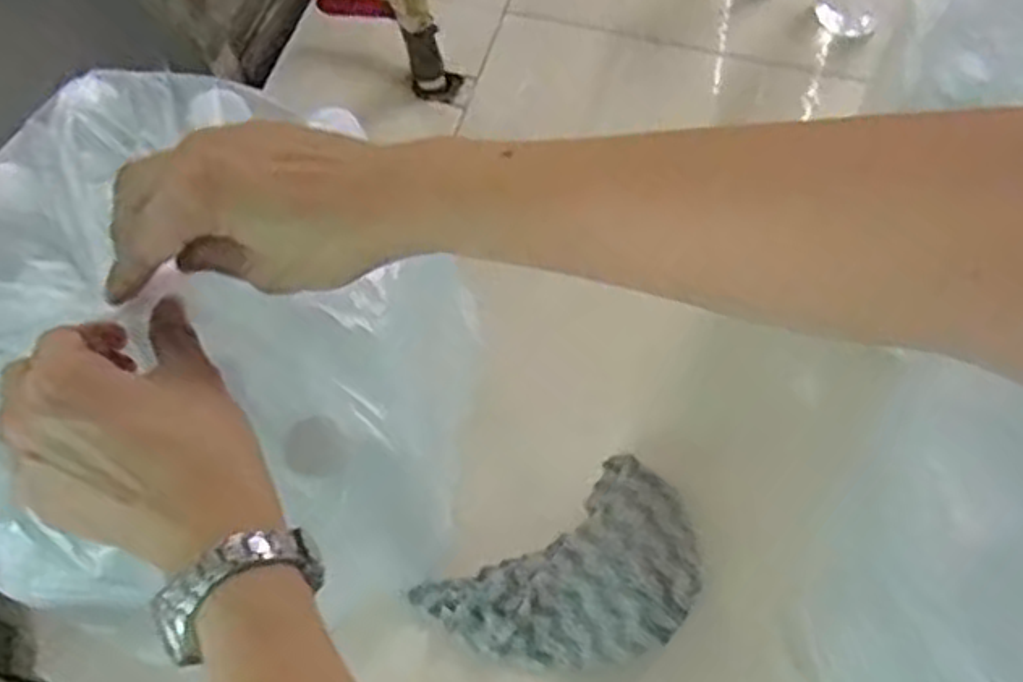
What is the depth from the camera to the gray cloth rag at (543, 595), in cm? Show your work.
Opposite edges: (456, 640), (677, 491)
True size across the line of sight ≈ 16.1 cm
Size in pixels = sqrt((677 - 456)^2 + (640 - 491)^2) = 267 px
Focal length ≈ 970 px
Distance from the camera = focal length * true size / size in pixels = 970 * 16.1 / 267 = 58.5 cm
